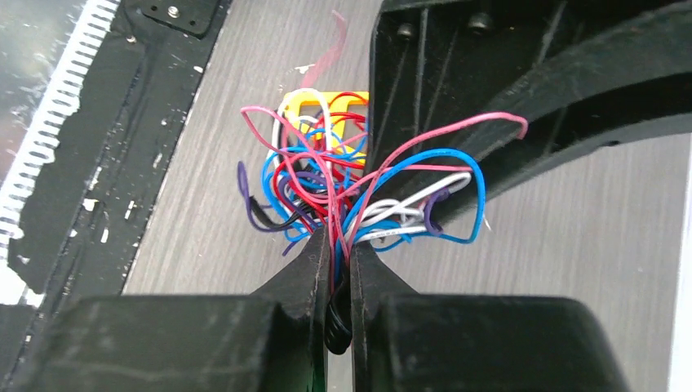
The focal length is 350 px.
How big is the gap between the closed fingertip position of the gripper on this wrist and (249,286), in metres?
0.256

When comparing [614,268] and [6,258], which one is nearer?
[6,258]

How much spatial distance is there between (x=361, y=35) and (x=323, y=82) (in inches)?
3.18

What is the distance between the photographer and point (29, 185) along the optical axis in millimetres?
332

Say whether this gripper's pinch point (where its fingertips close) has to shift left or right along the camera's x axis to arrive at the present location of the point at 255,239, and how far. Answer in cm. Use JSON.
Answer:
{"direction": "left", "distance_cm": 9.6}

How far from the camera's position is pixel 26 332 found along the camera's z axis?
318mm

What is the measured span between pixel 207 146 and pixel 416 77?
1.009 ft

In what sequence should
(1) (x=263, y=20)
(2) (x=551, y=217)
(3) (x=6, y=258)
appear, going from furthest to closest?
(2) (x=551, y=217) → (1) (x=263, y=20) → (3) (x=6, y=258)

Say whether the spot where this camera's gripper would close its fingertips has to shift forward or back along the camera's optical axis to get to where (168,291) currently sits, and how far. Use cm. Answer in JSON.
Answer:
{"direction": "forward", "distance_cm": 20.3}

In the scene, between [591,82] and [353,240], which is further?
[353,240]

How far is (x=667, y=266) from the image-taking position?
51.1 centimetres

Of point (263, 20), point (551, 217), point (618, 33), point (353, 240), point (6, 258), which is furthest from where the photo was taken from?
point (551, 217)

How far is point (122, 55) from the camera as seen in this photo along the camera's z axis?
36.4 cm

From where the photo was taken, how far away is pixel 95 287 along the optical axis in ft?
1.106

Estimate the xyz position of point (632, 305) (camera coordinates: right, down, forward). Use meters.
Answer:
(0.397, 0.152, 0.488)

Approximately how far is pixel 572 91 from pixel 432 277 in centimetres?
35.9

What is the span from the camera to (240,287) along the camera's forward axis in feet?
1.212

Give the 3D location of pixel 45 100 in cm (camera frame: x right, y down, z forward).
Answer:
(-29.7, -9.5, 34.3)

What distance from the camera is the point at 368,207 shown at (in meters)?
0.127

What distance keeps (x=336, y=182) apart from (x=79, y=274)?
332 mm

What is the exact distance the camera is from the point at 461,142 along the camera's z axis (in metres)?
0.108

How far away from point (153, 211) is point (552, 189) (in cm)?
49.3

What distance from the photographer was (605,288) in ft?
1.578

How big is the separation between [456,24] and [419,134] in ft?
0.121

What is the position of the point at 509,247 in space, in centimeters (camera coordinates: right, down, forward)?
(20.8, 6.4, 45.2)

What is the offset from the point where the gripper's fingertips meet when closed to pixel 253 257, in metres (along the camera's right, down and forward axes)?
(-0.098, 0.048, 0.226)

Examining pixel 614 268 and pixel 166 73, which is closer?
pixel 166 73
